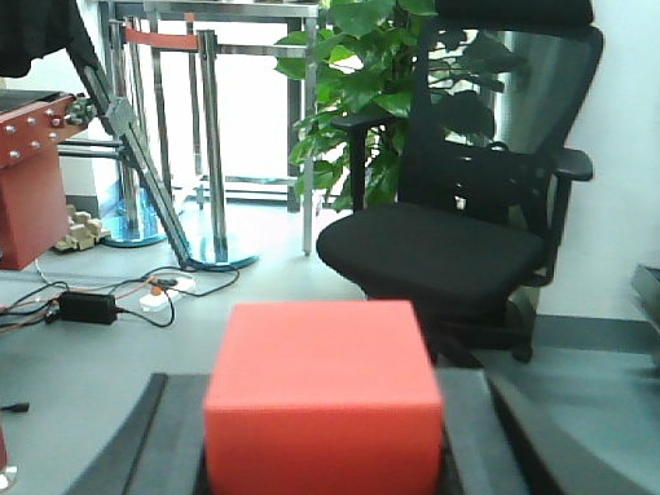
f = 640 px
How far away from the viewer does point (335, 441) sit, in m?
roughly 0.083 meters
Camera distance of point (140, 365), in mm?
roughly 1845 millimeters
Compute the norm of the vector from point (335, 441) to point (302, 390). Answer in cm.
roughly 0.8 centimeters
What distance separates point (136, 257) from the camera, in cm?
roughly 252.0 centimeters
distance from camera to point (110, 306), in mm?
roughly 2047 millimeters
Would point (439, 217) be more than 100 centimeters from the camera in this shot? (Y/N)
Y
